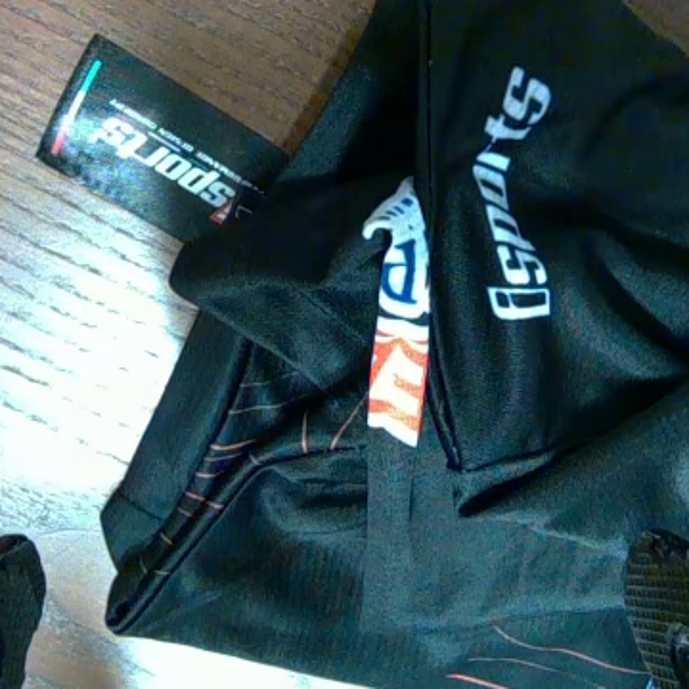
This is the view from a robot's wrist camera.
Quick one: fingertip distance to the jersey at (582, 288)?
Answer: 0.089 m
